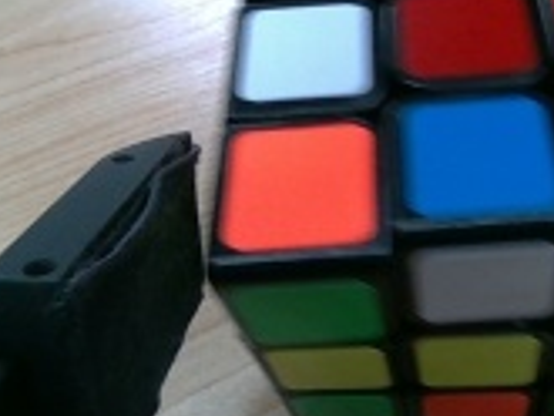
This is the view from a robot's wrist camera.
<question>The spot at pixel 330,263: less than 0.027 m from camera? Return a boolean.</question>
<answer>False</answer>
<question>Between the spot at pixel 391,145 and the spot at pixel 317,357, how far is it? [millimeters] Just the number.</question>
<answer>26</answer>
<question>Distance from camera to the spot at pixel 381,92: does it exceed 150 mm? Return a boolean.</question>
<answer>False</answer>
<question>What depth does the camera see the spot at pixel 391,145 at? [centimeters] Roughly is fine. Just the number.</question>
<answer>7</answer>
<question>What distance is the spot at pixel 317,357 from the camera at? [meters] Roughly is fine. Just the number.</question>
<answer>0.08</answer>
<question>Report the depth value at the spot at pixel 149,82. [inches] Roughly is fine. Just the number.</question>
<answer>7</answer>
